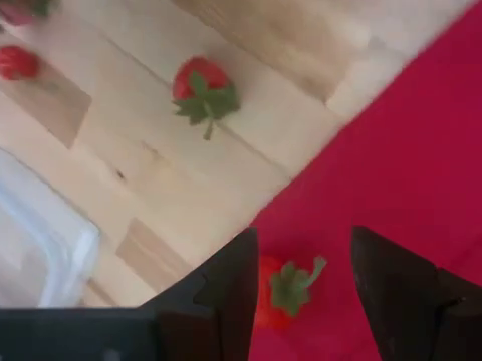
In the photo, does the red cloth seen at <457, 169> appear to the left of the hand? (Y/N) N
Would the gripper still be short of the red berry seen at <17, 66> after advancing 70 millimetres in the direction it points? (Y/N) Y
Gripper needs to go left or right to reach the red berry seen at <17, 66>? left
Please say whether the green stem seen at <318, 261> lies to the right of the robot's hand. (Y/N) Y
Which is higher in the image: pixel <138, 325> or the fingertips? the fingertips
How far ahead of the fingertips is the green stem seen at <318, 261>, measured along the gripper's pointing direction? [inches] 2.5 inches
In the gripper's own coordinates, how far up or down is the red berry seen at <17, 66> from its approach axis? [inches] 2.1 inches up
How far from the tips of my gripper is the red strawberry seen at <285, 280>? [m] 0.077 metres
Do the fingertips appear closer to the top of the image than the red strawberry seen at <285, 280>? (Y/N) Y
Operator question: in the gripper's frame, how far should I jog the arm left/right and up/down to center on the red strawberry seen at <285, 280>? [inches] 0.2 inches left; 2.2 inches down
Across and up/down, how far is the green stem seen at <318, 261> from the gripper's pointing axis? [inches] 0.6 inches right; 2.0 inches down
